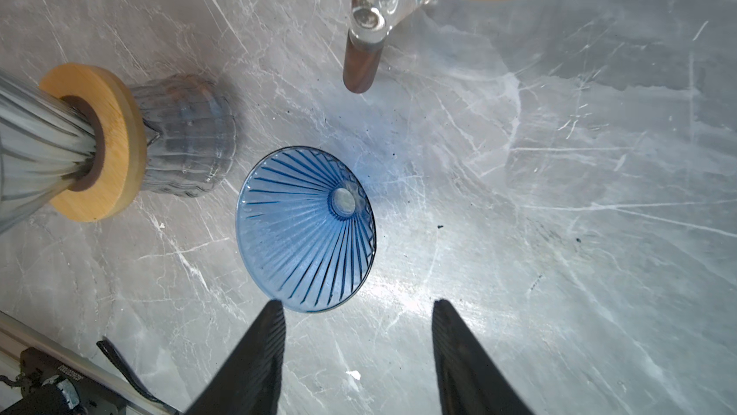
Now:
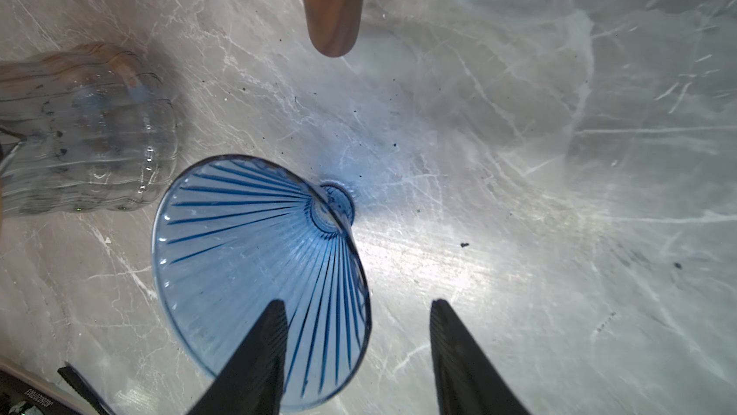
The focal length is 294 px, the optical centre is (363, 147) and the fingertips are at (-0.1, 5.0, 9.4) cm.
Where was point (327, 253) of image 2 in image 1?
[341, 232]
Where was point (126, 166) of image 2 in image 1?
[201, 161]
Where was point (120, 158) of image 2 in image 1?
[199, 154]
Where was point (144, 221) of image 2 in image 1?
[196, 209]
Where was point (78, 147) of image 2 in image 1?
[177, 143]
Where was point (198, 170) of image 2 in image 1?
[273, 156]
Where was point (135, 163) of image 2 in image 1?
[207, 159]
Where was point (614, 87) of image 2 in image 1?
[533, 121]
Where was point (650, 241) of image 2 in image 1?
[560, 223]
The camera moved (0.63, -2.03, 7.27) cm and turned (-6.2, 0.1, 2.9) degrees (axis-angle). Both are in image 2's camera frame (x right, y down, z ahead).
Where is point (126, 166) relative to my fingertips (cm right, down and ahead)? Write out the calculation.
In image 1: (201, 161)
Lens distortion: small
With the camera's turn undone = (201, 161) rotated by (6.2, -0.1, -2.9) degrees = (201, 137)
Disparity in x = 201 - 126 = 75 px
Pixels from centre = 201 - 363 = -162 px
Depth = (focal length * move right - pixels from centre * move ahead) / disparity = (294 * 0.63 - (-162) * 7.27) / 75 = (185.22 - (-1177.74)) / 75 = 1362.96 / 75 = 18.2 cm
Right of the camera = (x - centre x) * depth / focal length = (126 - 363) * 18.2 / 294 = -14.7 cm
Down from the camera = (y - centre y) * depth / focal length = (166 - 147) * 18.2 / 294 = 1.2 cm
Offset = (right, down, depth) - fingertips = (-14.7, 1.2, 18.2) - (-0.1, 5.0, 9.4) = (-14.6, -3.8, 8.8) cm
Between the fingers? no
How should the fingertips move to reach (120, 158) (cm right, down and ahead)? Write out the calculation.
In image 1: (199, 154)
Lens distortion: small
With the camera's turn undone = (199, 154) rotated by (6.2, -0.1, -2.9) degrees = (198, 130)
Disparity in x = 198 - 120 = 78 px
Pixels from centre = 198 - 363 = -165 px
Depth = (focal length * move right - pixels from centre * move ahead) / disparity = (294 * 0.63 - (-165) * 7.27) / 78 = (185.22 - (-1199.55)) / 78 = 1384.77 / 78 = 17.8 cm
Right of the camera = (x - centre x) * depth / focal length = (120 - 363) * 17.8 / 294 = -14.7 cm
Down from the camera = (y - centre y) * depth / focal length = (158 - 147) * 17.8 / 294 = 0.7 cm
Offset = (right, down, depth) - fingertips = (-14.7, 0.7, 17.8) - (-0.1, 5.0, 9.4) = (-14.6, -4.3, 8.4) cm
Between the fingers? no
